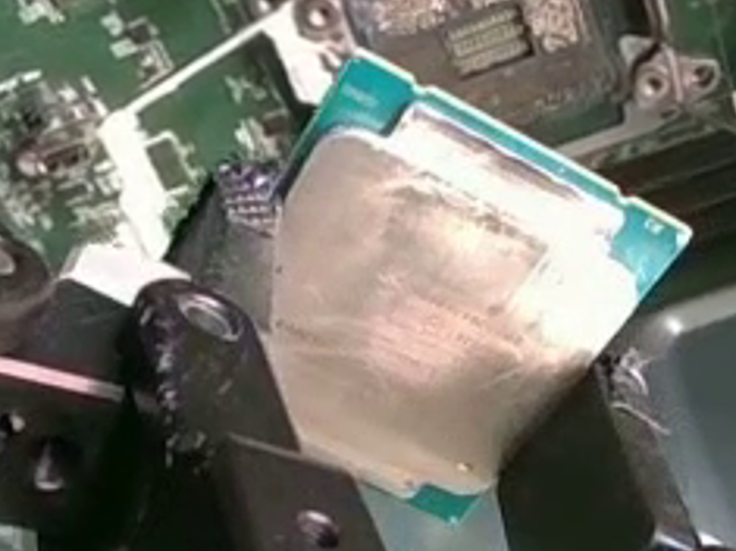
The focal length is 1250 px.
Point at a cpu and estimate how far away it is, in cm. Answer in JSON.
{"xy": [433, 298], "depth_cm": 14.3}
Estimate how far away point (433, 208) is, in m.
0.139
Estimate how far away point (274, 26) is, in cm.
29.3
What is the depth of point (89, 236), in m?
0.340
